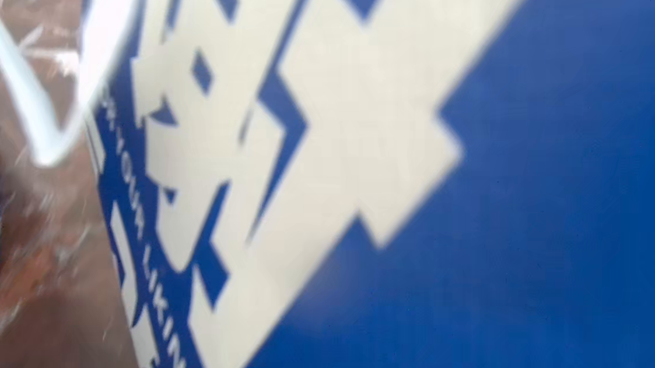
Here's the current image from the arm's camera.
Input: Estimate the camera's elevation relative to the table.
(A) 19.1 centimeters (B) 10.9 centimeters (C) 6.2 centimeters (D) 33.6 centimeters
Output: (A) 19.1 centimeters
